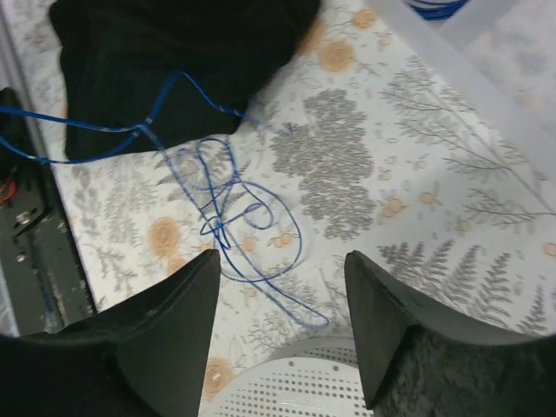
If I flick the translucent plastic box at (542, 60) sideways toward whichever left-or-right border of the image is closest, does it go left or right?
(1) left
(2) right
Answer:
2
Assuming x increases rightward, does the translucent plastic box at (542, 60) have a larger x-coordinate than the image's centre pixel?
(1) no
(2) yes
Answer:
2
